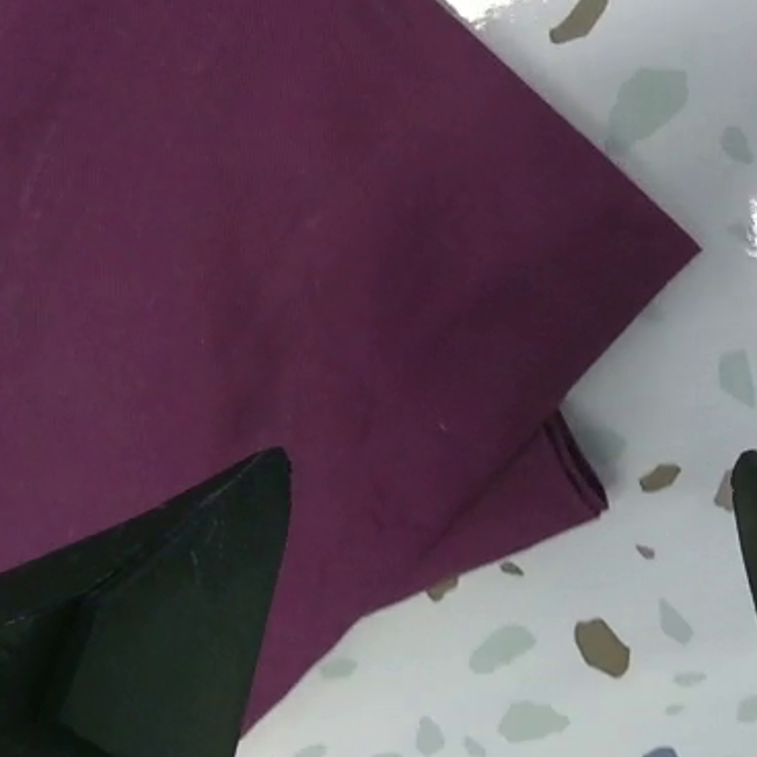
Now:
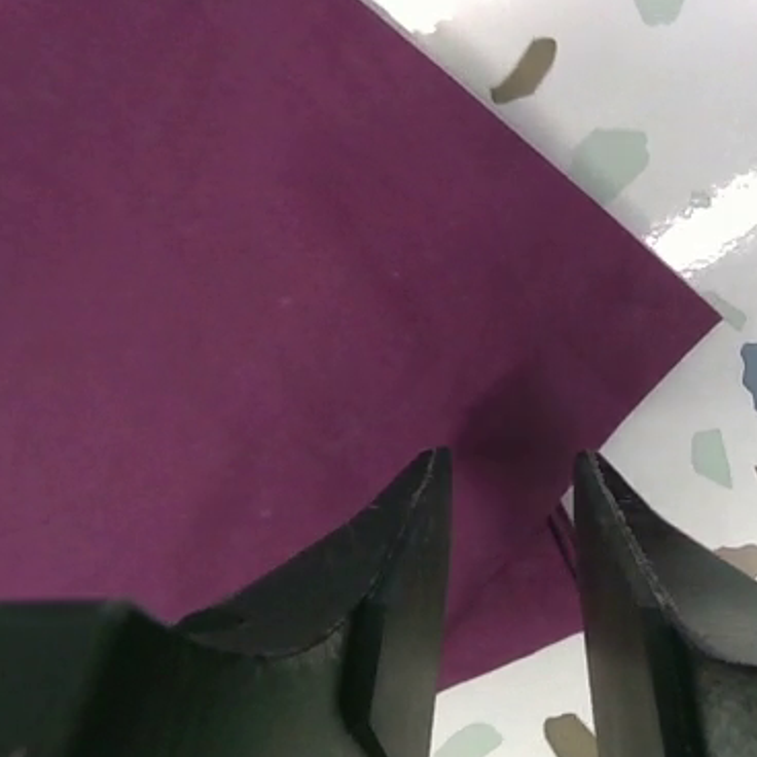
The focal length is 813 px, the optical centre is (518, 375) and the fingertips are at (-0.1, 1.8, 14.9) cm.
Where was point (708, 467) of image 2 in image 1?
[733, 386]
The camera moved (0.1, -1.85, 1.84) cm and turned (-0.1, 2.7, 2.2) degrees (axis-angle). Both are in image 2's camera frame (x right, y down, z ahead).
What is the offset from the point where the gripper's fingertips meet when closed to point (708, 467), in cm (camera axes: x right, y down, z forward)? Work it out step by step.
In image 1: (733, 386)
Lens distortion: small
With the camera's turn undone = (733, 386) rotated by (0.1, -2.7, -2.2) degrees = (693, 377)
Parallax in y = 377 − 467 = -90 px
Pixels from centre = 377 − 375 = 2 px
Depth = (focal length × move down − pixels from centre × move ahead) / parallax = (813 × (-1.85) − 2 × 1.84) / (-90) = (-1504.05 − 3.68) / (-90) = -1507.73 / (-90) = 16.8 cm
Right of the camera = (x − centre x) × depth / focal length = (708 − 518) × 16.8 / 813 = 3.9 cm
Down from the camera = (y − centre y) × depth / focal length = (467 − 375) × 16.8 / 813 = 1.9 cm
From the fingertips = (right, down, depth) − fingertips = (3.9, 1.9, 16.8) − (-0.1, 1.8, 14.9) = (4.0, 0.1, 1.9) cm
If I closed now, would that point be between the fingertips? maybe
